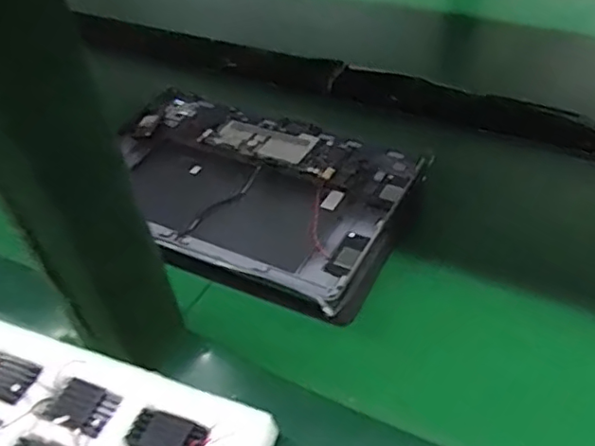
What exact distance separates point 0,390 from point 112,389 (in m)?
0.07

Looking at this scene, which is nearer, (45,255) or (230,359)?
(45,255)

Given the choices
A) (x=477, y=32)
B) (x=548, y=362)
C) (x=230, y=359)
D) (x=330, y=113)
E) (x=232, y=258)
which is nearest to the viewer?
(x=230, y=359)

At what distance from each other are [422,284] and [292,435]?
0.17 metres

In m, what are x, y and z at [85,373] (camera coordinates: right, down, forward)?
(-0.119, 0.085, 0.341)

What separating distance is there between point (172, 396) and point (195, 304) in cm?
10.0

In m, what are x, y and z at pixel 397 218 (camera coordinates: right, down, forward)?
(0.073, -0.003, 0.430)

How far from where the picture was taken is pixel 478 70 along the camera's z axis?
32.64 inches

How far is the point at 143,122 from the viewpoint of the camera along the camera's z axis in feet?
1.77

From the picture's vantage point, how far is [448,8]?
0.82 meters

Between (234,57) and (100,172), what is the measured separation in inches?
15.14

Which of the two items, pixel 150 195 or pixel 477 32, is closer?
pixel 150 195

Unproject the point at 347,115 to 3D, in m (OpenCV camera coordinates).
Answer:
(0.052, -0.110, 0.618)

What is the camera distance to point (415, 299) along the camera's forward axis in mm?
448

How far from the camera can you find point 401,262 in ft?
1.45

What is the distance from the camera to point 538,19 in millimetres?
757

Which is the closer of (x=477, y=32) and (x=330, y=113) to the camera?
(x=330, y=113)

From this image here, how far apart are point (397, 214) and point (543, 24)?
0.48m

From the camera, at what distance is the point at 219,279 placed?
0.40 m

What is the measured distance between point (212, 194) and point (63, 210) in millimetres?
178

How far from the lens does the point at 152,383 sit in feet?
1.09

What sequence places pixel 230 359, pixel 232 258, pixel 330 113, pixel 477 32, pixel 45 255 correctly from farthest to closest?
1. pixel 477 32
2. pixel 330 113
3. pixel 232 258
4. pixel 230 359
5. pixel 45 255

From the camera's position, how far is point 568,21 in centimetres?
74.5
